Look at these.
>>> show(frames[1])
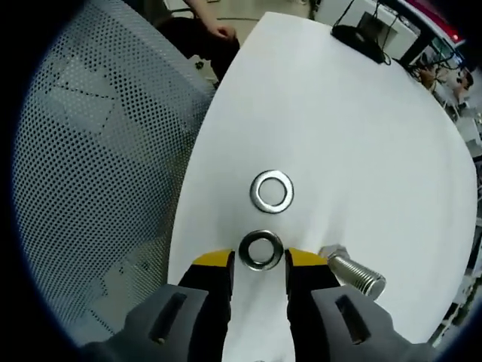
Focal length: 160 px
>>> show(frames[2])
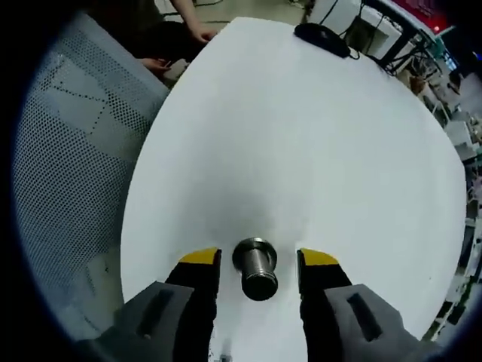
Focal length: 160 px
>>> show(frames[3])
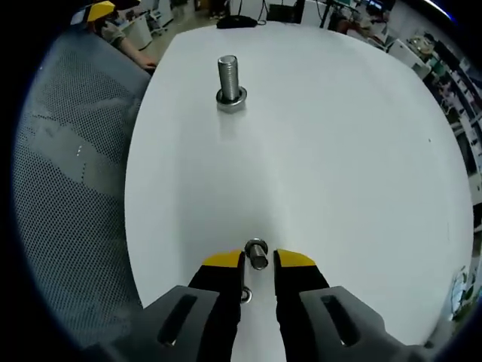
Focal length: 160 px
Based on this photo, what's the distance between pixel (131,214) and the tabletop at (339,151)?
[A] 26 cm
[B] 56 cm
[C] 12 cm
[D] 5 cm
[A]
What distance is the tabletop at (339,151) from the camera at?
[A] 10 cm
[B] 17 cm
[B]
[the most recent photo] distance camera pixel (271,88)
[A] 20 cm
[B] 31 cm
[A]
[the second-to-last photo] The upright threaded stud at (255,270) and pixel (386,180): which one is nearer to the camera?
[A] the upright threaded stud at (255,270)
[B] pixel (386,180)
[A]
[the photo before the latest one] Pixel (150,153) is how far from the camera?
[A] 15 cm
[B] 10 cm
[A]
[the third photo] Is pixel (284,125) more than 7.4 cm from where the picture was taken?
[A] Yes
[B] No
[A]
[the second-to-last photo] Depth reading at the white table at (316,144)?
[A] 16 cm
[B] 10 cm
[A]
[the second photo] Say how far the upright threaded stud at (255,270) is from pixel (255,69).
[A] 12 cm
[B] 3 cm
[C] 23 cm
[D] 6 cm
[C]
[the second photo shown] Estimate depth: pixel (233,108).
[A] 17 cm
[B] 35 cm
[A]
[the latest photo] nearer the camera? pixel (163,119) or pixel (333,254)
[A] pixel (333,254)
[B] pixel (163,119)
[A]
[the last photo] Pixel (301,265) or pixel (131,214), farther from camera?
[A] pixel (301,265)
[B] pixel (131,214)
[B]
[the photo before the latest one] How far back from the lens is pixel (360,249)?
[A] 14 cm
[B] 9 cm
[A]
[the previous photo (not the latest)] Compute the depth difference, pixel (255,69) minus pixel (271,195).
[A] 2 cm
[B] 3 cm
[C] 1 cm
[B]
